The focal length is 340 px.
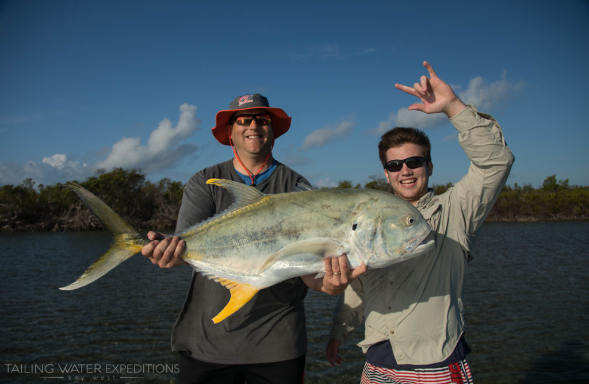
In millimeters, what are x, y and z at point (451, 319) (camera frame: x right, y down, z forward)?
(1199, 976, 2598)

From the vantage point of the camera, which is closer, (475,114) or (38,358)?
(475,114)

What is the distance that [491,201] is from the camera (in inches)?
104

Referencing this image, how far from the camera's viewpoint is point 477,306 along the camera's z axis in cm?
1223

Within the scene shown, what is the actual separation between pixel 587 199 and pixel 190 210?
75.3 metres

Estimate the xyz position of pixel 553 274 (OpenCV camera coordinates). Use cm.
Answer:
(1300, 414, 1709)

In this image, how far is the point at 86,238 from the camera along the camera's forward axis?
39.9 metres

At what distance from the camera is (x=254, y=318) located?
3.00 m

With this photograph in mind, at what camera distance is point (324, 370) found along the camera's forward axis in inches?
293

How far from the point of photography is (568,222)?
5431 centimetres

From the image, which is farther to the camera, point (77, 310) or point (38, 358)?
point (77, 310)

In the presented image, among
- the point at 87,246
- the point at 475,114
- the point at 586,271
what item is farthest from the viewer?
the point at 87,246

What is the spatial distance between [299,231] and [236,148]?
128 centimetres

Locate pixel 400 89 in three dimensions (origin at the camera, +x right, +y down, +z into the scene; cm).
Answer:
(85, -83, 276)

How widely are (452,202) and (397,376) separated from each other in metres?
1.43

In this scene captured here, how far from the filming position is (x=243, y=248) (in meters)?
2.75

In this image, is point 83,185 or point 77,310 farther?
point 83,185

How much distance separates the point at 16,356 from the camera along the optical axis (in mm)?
8414

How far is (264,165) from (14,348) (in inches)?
393

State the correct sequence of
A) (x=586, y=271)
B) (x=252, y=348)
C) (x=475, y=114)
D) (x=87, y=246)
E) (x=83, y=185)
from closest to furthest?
1. (x=475, y=114)
2. (x=252, y=348)
3. (x=586, y=271)
4. (x=87, y=246)
5. (x=83, y=185)

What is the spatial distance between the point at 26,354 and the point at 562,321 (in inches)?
607

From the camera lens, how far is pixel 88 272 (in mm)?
2678

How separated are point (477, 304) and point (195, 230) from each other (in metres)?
12.7
